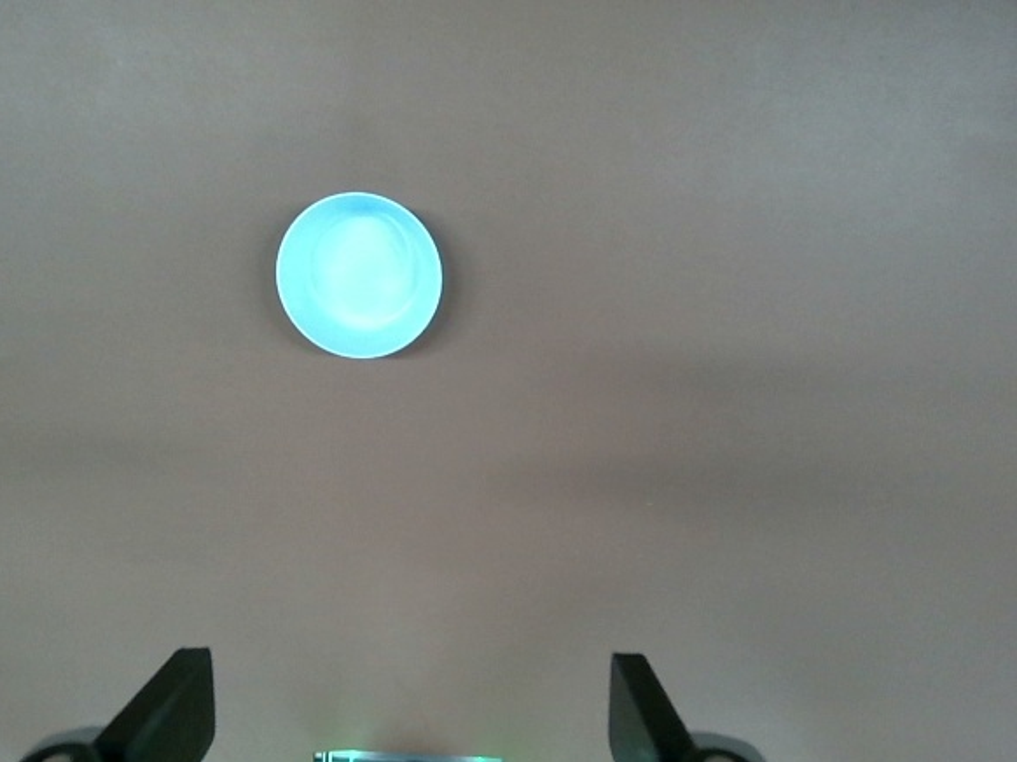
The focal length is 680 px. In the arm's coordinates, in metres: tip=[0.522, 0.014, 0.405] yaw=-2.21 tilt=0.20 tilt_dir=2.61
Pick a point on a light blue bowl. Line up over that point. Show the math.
Light blue bowl: at (359, 266)
Spot straight below the gripper: (433, 342)
Error right in the picture ~ -0.057 m
Error up in the picture ~ 0.063 m
Picture right, in the arm's axes = (cos(yaw), sin(yaw)) = (cos(-2.21), sin(-2.21)) = (-0.597, -0.803)
Picture up, in the arm's axes = (-sin(yaw), cos(yaw)) = (0.803, -0.597)
Move = error right * picture right + error up * picture up = -0.057 * (-0.597, -0.803) + 0.063 * (0.803, -0.597) = (0.085, 0.008) m
Target = tip + move = (0.522, 0.014) + (0.085, 0.008) = (0.607, 0.022) m
Distance to move = sqrt(0.085**2 + 0.008**2) = 0.085 m
Already lined up (within 0.02 m)? 0.085 >= 0.02, so no
